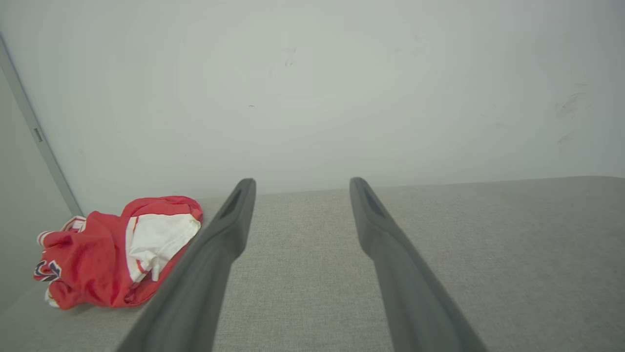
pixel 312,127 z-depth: 63.4cm
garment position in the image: 117,249
